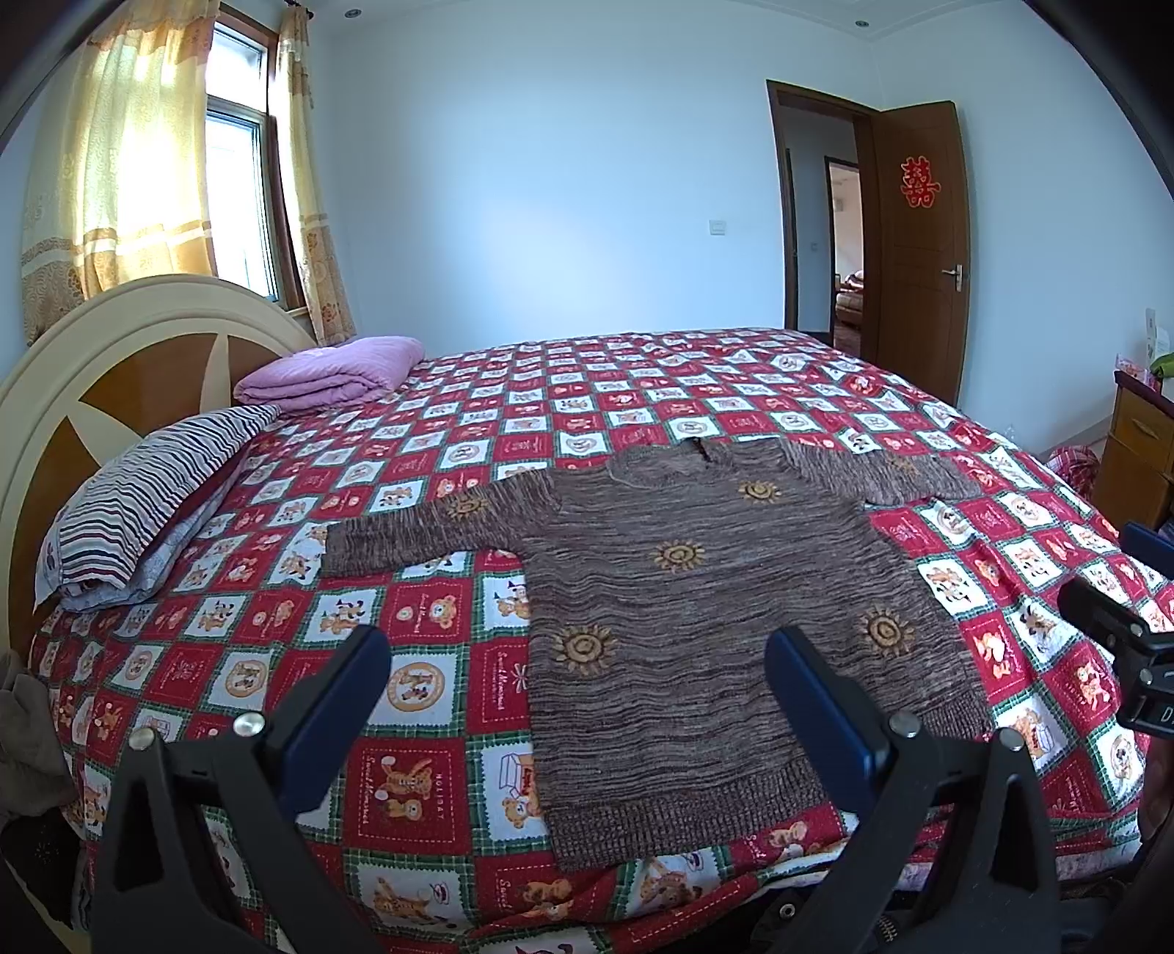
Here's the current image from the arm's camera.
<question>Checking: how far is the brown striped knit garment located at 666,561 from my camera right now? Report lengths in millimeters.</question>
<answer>442 millimeters from the camera.</answer>
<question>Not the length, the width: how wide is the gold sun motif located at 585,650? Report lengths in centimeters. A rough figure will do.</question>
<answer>The gold sun motif located at 585,650: about 5 centimeters.</answer>
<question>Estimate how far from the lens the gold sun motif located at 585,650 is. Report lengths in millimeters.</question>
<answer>I'd estimate 354 millimeters.</answer>
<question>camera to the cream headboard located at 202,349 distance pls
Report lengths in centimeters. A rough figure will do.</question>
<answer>Approximately 90 centimeters.</answer>
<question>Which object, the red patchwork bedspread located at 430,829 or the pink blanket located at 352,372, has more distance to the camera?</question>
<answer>The pink blanket.</answer>
